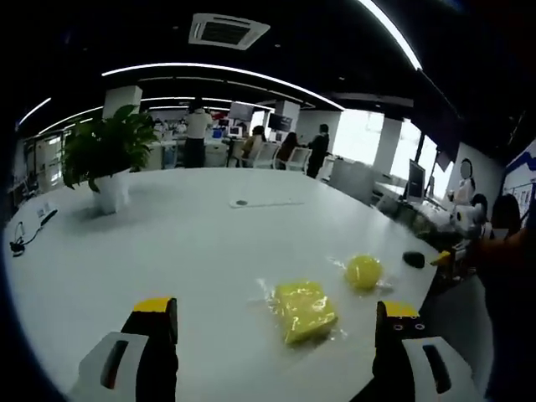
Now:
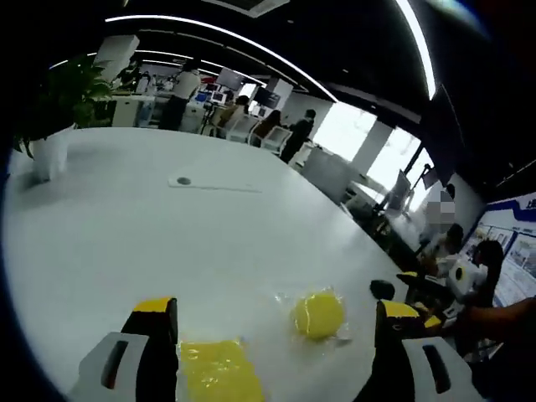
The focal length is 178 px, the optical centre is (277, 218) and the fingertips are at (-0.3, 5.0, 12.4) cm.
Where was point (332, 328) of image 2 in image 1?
[375, 277]
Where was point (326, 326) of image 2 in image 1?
[370, 274]
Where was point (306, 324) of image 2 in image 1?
[355, 275]
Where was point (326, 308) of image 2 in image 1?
[368, 263]
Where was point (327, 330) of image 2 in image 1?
[372, 278]
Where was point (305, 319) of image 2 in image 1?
[354, 272]
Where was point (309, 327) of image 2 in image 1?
[359, 277]
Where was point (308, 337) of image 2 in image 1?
[359, 286]
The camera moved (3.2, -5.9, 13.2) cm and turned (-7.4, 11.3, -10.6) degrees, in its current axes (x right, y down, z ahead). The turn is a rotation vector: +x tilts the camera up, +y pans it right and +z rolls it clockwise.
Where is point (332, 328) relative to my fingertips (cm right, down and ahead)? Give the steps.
Same point in image 1: (375, 277)
Lens distortion: too large to triangulate
Depth by eye ≈ 21.7 cm
Right of the camera ≈ 8.1 cm
Down from the camera ≈ 16.3 cm
Offset = (right, down, depth) − fingertips = (8.1, 16.3, 21.7) − (-0.3, 5.0, 12.4) = (8.4, 11.3, 9.3) cm
Between the fingers? no
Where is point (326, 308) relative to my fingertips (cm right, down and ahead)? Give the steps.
Same point in image 1: (368, 263)
Lens distortion: noticeable, but triangulation still works here
With the camera's turn undone = (368, 263) rotated by (7.4, -11.3, 10.6) degrees = (319, 248)
Shift in y = 248 − 308 = -60 px
Pixels from centre = 248 − 218 = 30 px
Depth = (focal length × move down − pixels from centre × move ahead) ÷ shift = (178 × (-5.9) − 30 × 13.2) ÷ (-60) = (-1050.2 − 396) ÷ (-60) = -1446.2 ÷ (-60) = 24.1 cm
Right of the camera ≈ 7.6 cm
Down from the camera ≈ 13.8 cm
Offset = (right, down, depth) − fingertips = (7.6, 13.8, 24.1) − (-0.3, 5.0, 12.4) = (7.9, 8.8, 11.7) cm
Between the fingers? no
